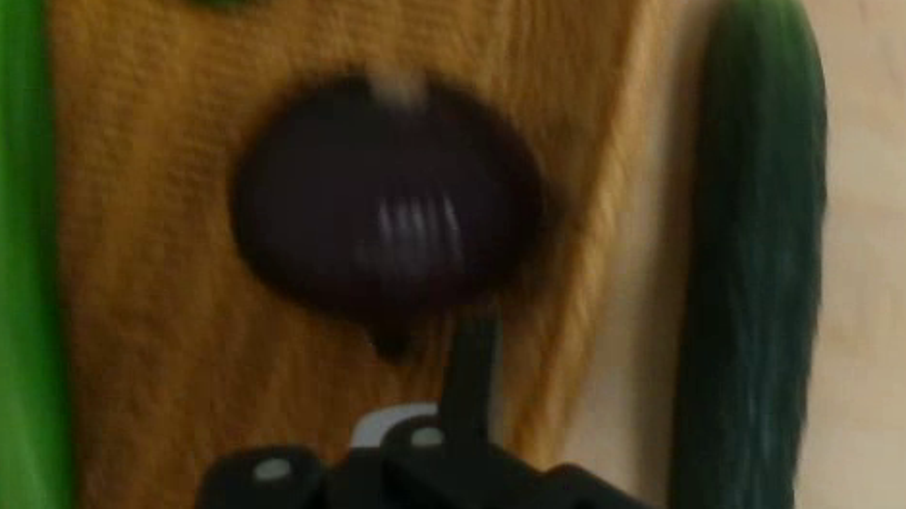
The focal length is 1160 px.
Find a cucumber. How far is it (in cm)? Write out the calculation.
Location: (760, 187)
Edges: (693, 251), (820, 261)
Size in the image = sqrt((820 - 693)**2 + (261 - 251)**2) = 127 px
True size ~ 3.6 cm
Distance from the camera = focal length * true size / size in the image = 1160 * 3.6 / 127 = 32.9 cm
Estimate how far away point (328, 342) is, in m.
0.346
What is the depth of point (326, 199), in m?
0.278
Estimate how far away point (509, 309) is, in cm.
31.5
